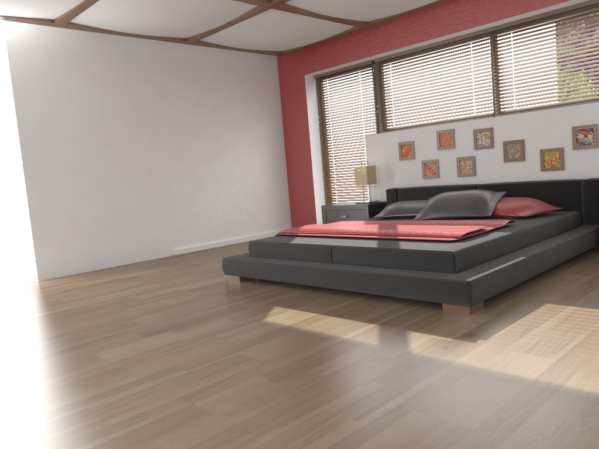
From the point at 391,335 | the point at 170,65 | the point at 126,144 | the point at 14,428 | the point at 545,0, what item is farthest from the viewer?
the point at 170,65

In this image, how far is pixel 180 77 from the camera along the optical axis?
6085 mm

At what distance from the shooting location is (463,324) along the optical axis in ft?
8.50

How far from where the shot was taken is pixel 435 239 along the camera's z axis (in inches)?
130

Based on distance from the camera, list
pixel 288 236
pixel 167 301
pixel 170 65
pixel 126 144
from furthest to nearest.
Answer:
pixel 170 65
pixel 126 144
pixel 288 236
pixel 167 301

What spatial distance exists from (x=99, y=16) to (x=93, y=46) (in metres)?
0.84

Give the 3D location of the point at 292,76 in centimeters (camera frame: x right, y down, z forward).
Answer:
(-9, -198, 696)

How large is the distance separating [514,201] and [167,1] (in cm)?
334

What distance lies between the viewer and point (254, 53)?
6850 mm

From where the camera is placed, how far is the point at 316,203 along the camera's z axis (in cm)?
699

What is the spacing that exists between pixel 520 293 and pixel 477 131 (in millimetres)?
2464

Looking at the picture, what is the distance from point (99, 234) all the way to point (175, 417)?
4.01 metres

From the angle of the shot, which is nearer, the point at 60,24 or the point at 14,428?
the point at 14,428

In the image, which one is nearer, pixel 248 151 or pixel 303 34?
pixel 303 34

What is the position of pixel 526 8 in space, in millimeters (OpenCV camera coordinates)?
(2069, -1973, 4735)

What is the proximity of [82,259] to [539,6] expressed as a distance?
4992 millimetres

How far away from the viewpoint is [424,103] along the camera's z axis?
587 cm

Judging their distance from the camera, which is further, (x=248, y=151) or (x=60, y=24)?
(x=248, y=151)

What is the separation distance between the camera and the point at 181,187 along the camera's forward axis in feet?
20.0

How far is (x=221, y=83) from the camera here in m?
6.50

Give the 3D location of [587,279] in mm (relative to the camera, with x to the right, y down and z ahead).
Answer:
(1816, 348, 3269)

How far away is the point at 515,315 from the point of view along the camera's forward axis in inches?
105

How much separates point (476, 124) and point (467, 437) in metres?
4.12
